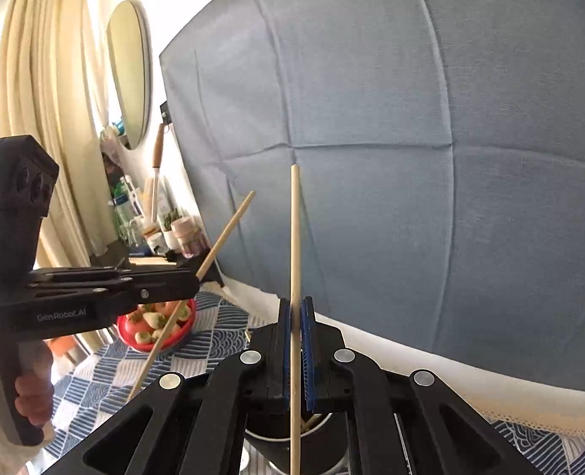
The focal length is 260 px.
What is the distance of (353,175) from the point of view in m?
0.298

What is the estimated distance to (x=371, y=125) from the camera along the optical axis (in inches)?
10.00

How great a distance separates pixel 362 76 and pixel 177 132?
1.575 feet

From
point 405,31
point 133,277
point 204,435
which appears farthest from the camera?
point 405,31

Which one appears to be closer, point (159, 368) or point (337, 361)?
point (337, 361)

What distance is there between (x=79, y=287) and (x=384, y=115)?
0.961 feet

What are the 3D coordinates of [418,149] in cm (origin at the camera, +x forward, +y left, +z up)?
(23.1, -12.8, 8.9)

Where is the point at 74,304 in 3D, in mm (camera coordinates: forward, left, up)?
(83, 98, -30)

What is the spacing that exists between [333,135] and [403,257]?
17.1 centimetres

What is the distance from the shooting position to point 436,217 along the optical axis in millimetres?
249

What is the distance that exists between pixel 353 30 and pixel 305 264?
35.8 cm

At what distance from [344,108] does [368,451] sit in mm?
299

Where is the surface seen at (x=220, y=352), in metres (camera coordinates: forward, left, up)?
(0.441, 0.135, -0.216)

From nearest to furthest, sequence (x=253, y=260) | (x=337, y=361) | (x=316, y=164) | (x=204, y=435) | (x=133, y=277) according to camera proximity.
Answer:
(x=204, y=435), (x=337, y=361), (x=133, y=277), (x=316, y=164), (x=253, y=260)

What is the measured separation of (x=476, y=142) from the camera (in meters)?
0.186

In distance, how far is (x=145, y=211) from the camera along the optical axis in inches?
22.99

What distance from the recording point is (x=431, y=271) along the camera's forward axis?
0.280 m

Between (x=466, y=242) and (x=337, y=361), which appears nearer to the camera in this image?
(x=337, y=361)

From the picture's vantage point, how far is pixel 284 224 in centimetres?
42.7

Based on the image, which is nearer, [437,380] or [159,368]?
[437,380]

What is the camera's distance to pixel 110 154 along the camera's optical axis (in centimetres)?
95.7

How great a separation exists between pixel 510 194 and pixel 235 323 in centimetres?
51.0

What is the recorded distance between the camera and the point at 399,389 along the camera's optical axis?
6.8cm
